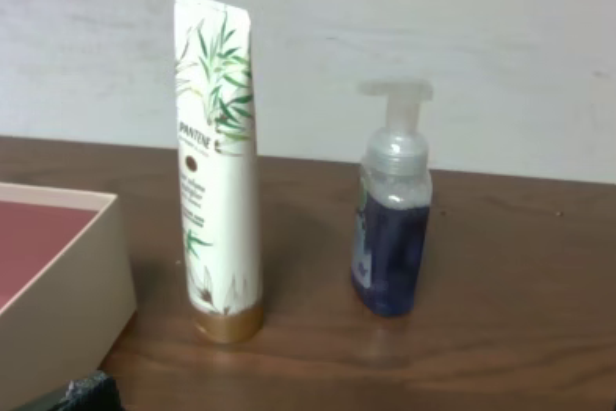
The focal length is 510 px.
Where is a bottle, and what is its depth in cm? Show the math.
Location: (397, 185)
Edge pixels: (360, 196), (430, 200)
Apparent span = sqrt((430 - 360)**2 + (200 - 196)**2) = 70 px
True span ~ 4.9 cm
Depth = focal length * true span / apparent span = 510 * 4.9 / 70 = 35.7 cm
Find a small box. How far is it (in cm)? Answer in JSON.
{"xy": [24, 320], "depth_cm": 23.3}
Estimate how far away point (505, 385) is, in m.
0.332
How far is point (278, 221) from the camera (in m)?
0.486
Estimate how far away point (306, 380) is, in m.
0.322
